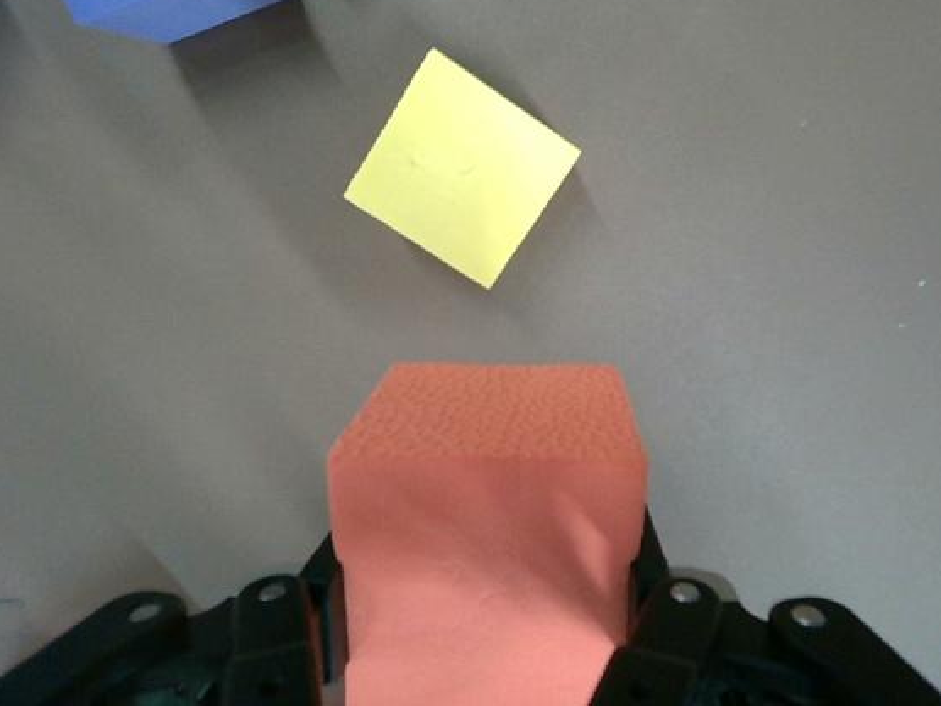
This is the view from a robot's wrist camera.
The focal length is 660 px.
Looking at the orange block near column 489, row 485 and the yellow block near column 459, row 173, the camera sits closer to the orange block.
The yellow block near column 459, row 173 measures 6.1 centimeters across.
